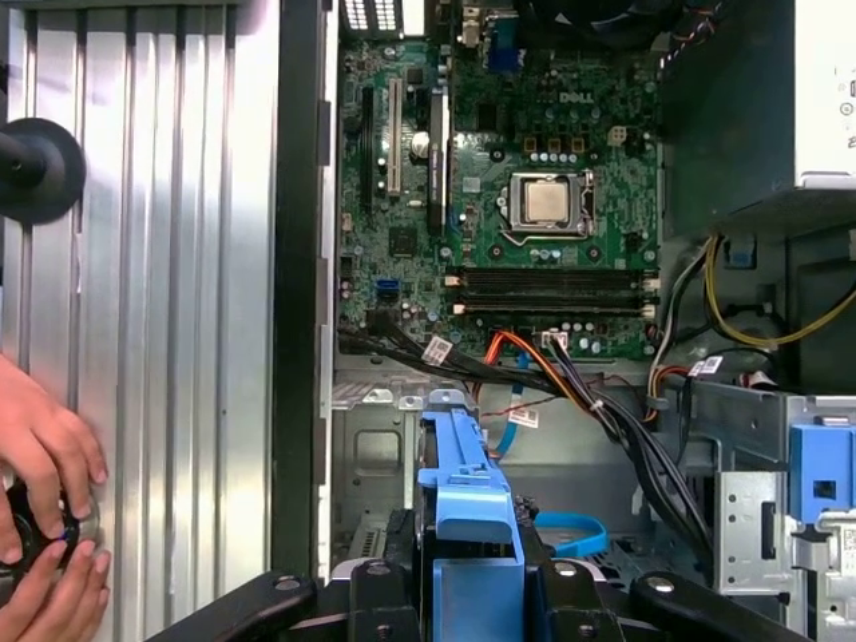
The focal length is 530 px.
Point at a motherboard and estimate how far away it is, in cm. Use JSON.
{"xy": [498, 201], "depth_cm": 40.2}
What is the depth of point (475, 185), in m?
0.41
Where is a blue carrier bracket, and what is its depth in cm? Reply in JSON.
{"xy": [476, 589], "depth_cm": 12.2}
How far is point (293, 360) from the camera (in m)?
0.25
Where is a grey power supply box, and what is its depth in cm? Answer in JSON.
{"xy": [759, 100], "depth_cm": 29.6}
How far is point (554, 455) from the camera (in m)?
0.42
